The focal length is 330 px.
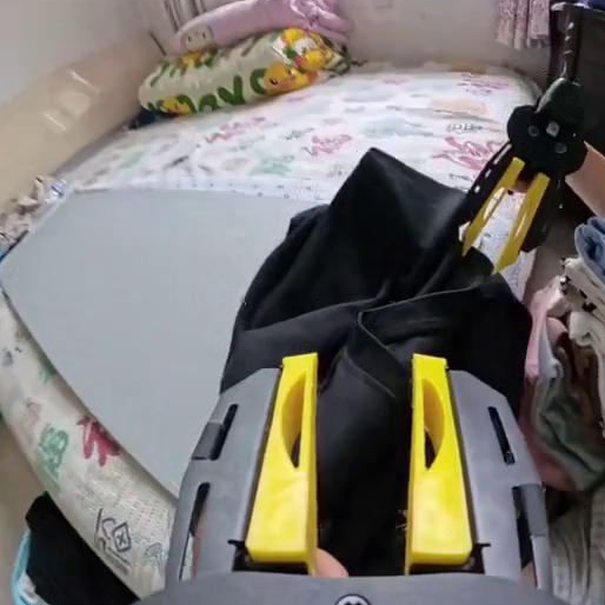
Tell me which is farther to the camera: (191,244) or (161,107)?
(161,107)

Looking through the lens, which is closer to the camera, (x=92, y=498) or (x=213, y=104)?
(x=92, y=498)

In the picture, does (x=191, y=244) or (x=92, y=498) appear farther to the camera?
(x=191, y=244)

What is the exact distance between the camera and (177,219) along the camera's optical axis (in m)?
0.80

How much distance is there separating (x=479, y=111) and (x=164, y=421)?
1.23 metres

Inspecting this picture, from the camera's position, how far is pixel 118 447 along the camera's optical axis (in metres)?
0.40

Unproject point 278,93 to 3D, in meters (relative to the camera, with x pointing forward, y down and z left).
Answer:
(1.581, -1.096, 0.165)

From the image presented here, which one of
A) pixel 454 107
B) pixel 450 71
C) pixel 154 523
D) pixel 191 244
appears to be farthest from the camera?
pixel 450 71

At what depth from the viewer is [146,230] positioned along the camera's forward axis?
0.82 metres

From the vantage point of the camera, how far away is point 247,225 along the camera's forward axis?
66.4 cm

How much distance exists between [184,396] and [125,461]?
12.8 centimetres

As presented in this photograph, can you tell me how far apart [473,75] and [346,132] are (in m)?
0.99

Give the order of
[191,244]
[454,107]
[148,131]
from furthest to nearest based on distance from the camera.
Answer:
[148,131], [454,107], [191,244]

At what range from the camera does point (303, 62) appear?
1.53 m

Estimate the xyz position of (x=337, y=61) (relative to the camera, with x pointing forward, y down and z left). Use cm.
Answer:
(170.5, -144.2, -13.9)

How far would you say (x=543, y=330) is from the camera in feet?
1.53

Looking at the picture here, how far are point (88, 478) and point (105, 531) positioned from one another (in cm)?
8.6

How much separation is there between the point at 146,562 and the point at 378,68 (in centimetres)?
224.7

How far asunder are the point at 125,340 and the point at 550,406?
0.76 m

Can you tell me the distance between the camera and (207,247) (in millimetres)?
644

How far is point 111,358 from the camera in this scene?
51.6 centimetres

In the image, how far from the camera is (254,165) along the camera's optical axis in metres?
0.93

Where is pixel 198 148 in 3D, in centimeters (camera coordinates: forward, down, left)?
(121.5, -59.9, 41.8)
